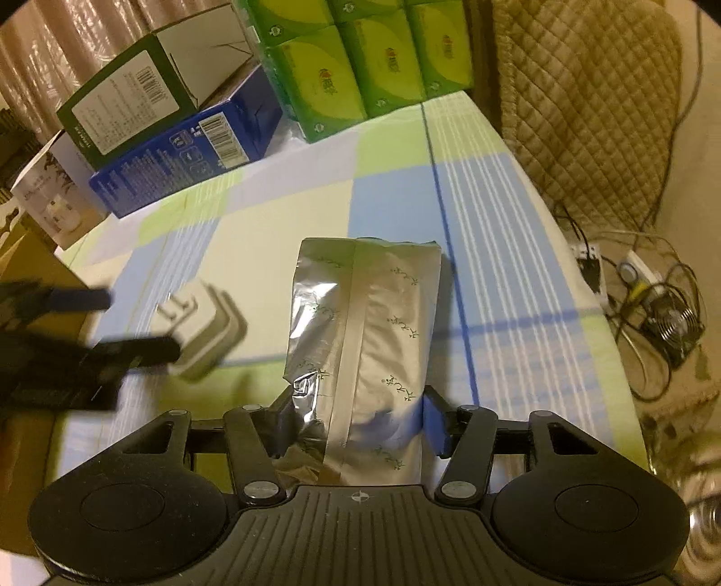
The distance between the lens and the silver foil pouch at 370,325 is 13.7 cm.
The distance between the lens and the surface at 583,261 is 44.4 cm.
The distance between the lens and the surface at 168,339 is 15.8 cm.
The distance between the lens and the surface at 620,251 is 50.8 cm.
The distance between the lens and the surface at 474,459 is 6.7 cm.
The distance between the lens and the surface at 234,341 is 22.7 cm.
